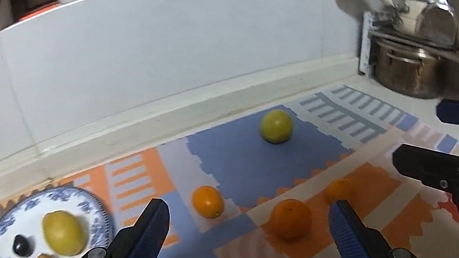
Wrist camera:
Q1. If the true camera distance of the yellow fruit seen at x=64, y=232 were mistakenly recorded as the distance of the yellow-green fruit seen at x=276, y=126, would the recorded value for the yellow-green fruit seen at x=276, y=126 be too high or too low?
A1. Too low

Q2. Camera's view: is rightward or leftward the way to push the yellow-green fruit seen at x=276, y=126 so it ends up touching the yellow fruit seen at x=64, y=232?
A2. Leftward

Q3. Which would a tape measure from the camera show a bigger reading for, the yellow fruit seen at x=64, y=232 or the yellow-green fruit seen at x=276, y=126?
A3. The yellow-green fruit

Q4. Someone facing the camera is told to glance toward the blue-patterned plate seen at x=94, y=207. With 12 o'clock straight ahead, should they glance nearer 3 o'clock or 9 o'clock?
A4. 3 o'clock

